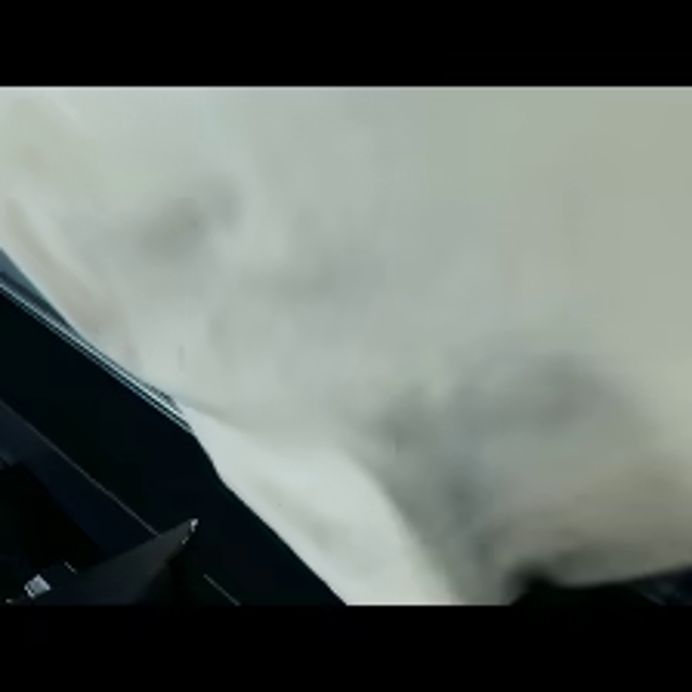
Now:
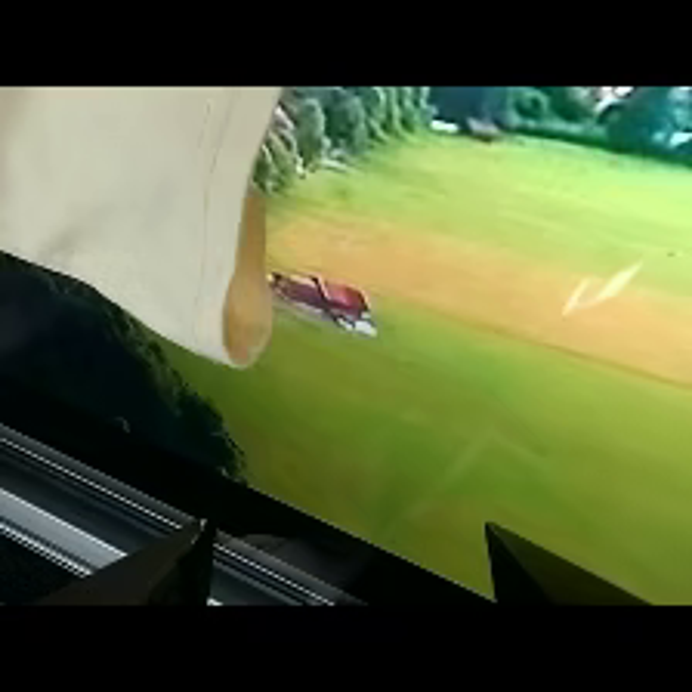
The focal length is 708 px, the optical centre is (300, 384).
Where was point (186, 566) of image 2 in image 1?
on the gripper
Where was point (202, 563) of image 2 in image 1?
on the gripper
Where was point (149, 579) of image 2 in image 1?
on the gripper
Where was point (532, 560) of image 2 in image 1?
on the gripper
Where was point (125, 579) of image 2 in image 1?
on the gripper
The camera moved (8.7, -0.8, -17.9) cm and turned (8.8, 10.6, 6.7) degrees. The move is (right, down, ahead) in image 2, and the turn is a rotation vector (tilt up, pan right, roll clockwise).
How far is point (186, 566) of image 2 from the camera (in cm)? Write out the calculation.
Same point in image 1: it moves with the camera, so can't triangulate
Estimated depth ≈ 17.2 cm
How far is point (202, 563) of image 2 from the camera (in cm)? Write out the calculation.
Same point in image 1: it moves with the camera, so can't triangulate
Estimated depth ≈ 18.5 cm
